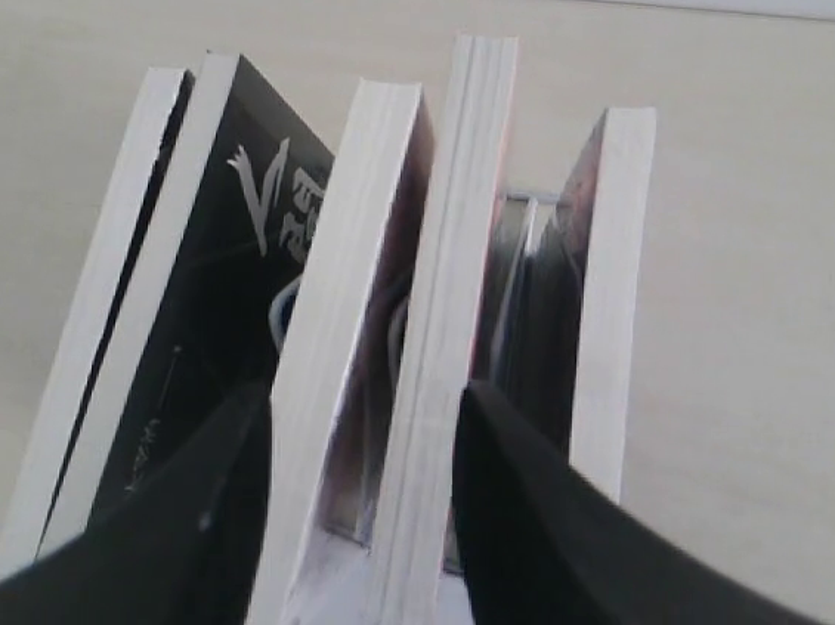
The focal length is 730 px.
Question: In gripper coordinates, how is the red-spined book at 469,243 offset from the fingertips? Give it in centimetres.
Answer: right by 2.5, up by 1.0 and forward by 6.4

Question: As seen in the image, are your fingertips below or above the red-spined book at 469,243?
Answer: below

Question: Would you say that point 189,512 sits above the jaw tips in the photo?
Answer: no

